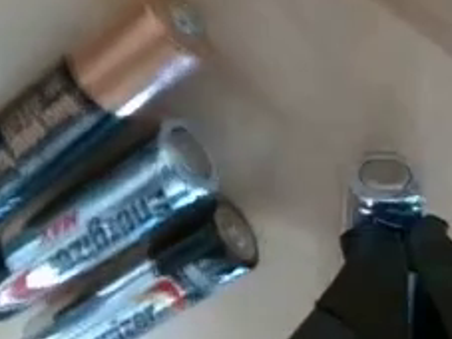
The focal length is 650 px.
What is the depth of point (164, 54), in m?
0.087
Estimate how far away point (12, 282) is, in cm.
10.4
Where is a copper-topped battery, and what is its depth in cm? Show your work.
Position in the image: (144, 52)
Endpoints: (43, 77), (99, 144)
Size in pixels = √((99 - 43)² + (144 - 77)²) = 87 px
Actual size ≈ 1.2 cm
Depth = focal length × actual size / size in pixels = 650 × 1.2 / 87 = 9.0 cm
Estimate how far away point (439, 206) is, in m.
0.117
